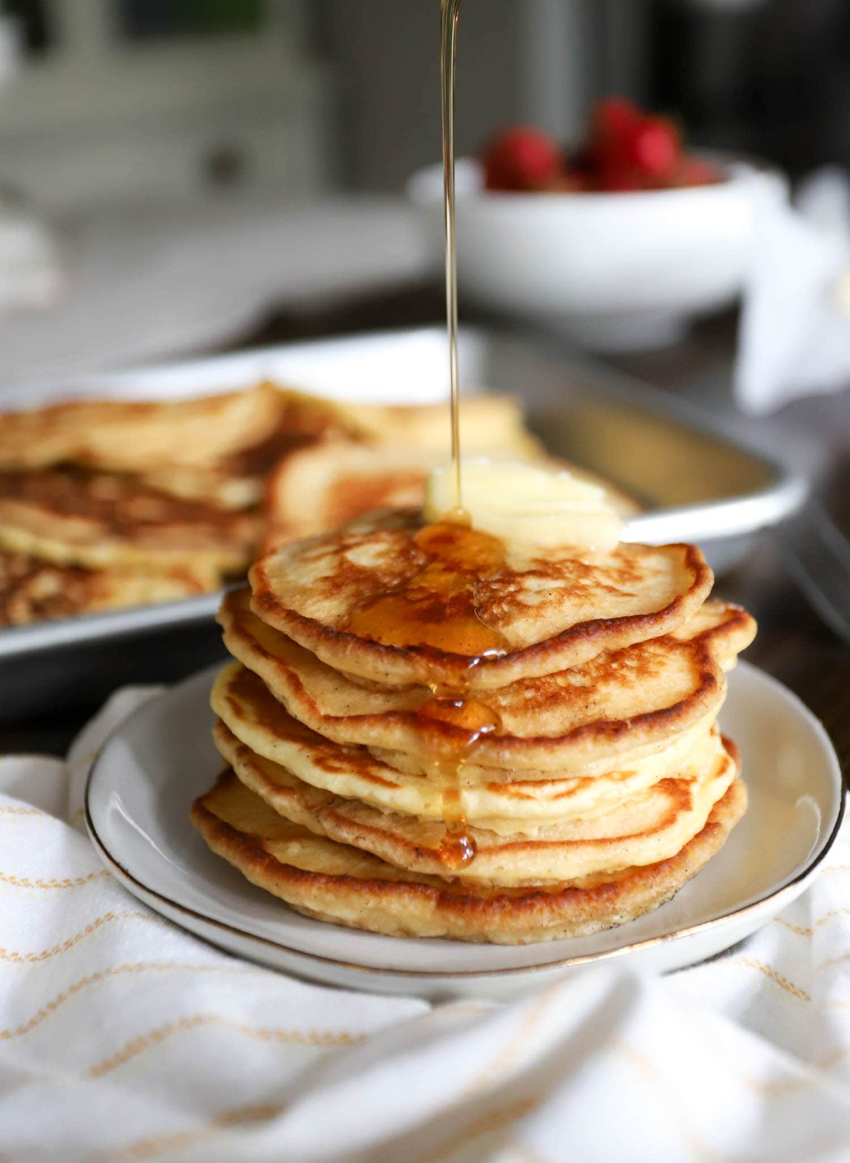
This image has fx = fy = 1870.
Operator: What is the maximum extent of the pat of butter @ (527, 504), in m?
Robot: 0.046
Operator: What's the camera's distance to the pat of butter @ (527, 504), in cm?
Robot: 42.9
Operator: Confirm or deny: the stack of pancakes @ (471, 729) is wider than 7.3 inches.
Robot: no
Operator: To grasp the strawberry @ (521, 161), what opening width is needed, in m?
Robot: 0.033
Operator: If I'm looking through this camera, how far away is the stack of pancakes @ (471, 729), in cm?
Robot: 37.4
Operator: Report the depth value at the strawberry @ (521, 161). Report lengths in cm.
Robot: 78.6
